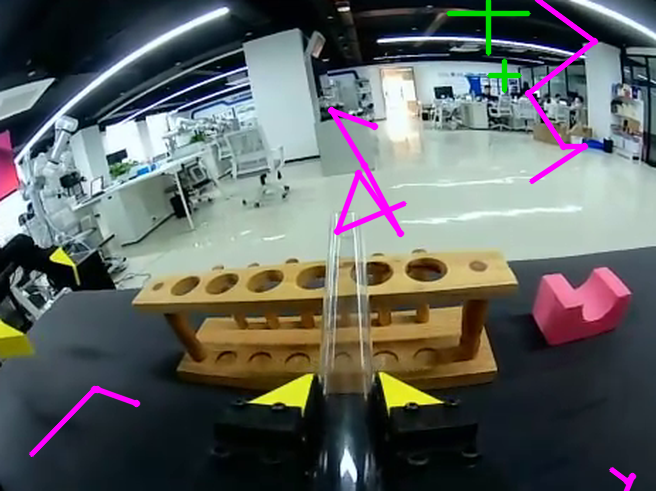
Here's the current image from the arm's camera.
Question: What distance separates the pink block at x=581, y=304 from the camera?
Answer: approx. 0.15 m

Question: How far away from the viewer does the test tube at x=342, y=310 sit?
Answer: approx. 0.13 m

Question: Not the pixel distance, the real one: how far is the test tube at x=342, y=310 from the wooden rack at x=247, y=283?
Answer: approx. 0.07 m

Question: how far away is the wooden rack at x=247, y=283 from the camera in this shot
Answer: approx. 0.17 m

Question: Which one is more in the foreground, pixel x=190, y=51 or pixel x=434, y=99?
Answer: pixel x=190, y=51

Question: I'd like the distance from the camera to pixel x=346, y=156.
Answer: approx. 3.69 m

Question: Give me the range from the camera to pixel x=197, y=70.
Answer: approx. 4.80 m

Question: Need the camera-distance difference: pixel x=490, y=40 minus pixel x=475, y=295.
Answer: approx. 4.21 m

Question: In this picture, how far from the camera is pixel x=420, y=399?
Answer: approx. 0.08 m

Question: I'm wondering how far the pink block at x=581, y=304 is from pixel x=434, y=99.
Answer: approx. 6.46 m

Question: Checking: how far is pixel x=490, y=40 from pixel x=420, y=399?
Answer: approx. 6.84 m

